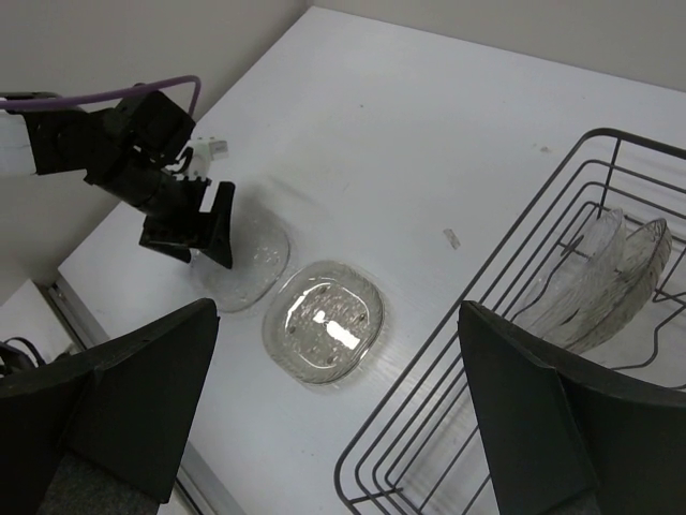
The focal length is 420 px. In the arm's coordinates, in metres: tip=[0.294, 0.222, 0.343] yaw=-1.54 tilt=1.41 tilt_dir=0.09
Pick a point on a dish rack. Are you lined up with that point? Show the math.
Dish rack: pixel (413, 460)
Spot straight below the gripper: (449, 431)
Offset right in the image ≈ -0.037 m
Offset up in the image ≈ -0.026 m
Image right, in the arm's axes = (cos(yaw), sin(yaw)) = (cos(-1.54), sin(-1.54)) = (0.031, -1.000)
Image up, in the arm's axes = (-sin(yaw), cos(yaw)) = (1.000, 0.031)
Move = offset right × image right + offset up × image up = -0.037 × (0.031, -1.000) + (-0.026) × (1.000, 0.031) = (-0.027, 0.036) m
Goal = tip + move = (0.294, 0.222) + (-0.027, 0.036) = (0.267, 0.258) m
Length of the move = √((-0.027)² + 0.036²) = 0.045 m
Lined up (within 0.02 m)? 0.045 ≥ 0.02, so no
